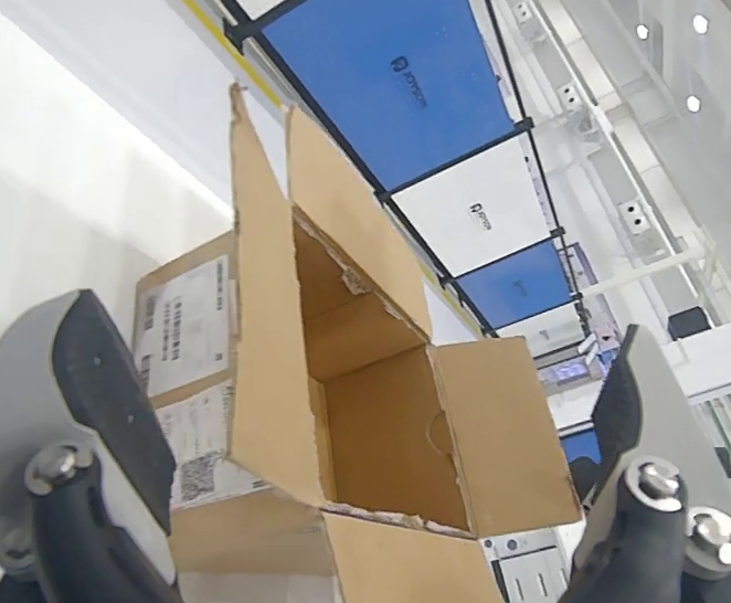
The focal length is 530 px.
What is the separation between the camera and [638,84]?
6.673 meters

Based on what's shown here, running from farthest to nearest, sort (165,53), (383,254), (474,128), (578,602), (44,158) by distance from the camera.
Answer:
1. (474,128)
2. (165,53)
3. (383,254)
4. (44,158)
5. (578,602)

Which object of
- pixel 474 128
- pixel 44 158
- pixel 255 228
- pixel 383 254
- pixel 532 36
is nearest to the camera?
pixel 255 228

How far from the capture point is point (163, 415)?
1.159 feet

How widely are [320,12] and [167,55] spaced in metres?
0.826

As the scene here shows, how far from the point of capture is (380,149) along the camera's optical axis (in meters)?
3.127

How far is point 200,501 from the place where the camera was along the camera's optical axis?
0.308 m

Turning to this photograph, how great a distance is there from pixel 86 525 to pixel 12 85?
464 mm

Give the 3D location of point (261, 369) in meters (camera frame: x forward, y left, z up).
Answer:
(0.268, 0.053, -0.035)

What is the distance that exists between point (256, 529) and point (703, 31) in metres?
7.145

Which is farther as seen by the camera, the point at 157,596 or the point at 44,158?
the point at 44,158

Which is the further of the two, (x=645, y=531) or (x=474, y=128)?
(x=474, y=128)

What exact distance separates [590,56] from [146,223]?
25.354 feet

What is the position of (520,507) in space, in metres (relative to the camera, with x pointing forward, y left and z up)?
(0.550, -0.163, -0.217)

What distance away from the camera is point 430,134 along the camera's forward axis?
3070mm

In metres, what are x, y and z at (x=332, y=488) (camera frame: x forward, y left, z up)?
(0.612, 0.038, -0.219)

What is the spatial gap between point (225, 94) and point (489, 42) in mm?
1348

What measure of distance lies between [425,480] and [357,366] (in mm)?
163

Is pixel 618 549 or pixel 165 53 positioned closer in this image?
pixel 618 549

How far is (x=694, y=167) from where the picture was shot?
624.3 cm

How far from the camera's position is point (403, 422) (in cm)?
61.7

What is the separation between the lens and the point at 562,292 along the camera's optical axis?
184.26 inches

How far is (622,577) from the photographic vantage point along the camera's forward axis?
7.0 cm
